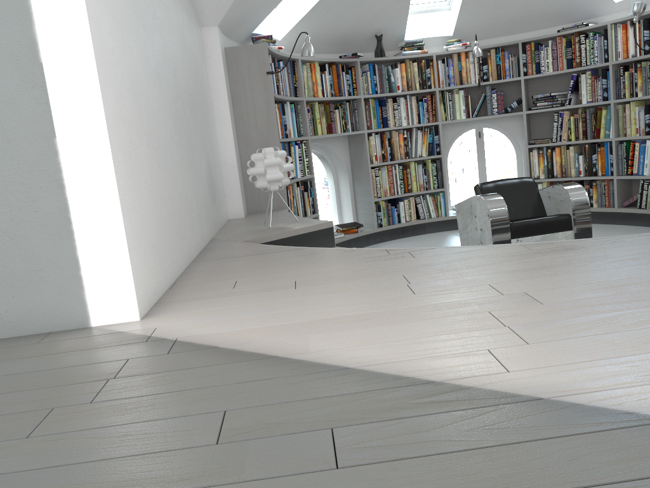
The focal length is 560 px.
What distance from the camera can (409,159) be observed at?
6483 mm

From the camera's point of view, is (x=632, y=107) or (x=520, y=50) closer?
(x=632, y=107)

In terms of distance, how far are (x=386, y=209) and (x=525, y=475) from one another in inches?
224

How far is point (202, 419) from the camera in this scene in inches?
44.7

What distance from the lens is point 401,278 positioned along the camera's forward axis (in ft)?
6.69

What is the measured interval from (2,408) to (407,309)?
42.3 inches

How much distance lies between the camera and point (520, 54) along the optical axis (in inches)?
244

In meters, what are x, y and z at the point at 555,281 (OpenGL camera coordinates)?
(0.73, -0.17, -1.78)

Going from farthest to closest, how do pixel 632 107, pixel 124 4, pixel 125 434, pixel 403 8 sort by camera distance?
pixel 403 8, pixel 632 107, pixel 124 4, pixel 125 434

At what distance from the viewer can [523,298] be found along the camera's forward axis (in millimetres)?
1646

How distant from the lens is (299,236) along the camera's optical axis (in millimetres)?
3562

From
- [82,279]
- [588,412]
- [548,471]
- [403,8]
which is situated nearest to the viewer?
[548,471]

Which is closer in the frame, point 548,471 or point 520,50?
point 548,471

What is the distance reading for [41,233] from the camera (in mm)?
1841

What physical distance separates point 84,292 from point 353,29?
16.2ft

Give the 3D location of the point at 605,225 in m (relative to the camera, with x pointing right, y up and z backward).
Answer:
(2.95, 0.01, -5.90)

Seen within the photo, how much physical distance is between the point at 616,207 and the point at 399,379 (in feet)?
18.0

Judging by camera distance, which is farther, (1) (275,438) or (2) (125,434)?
(2) (125,434)

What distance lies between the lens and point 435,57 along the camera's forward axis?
6374mm

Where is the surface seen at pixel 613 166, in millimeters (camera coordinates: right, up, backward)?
(2977, 622, -5807)

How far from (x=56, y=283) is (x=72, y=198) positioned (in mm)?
289

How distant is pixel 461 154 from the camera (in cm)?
3137

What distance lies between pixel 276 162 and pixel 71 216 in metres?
1.94
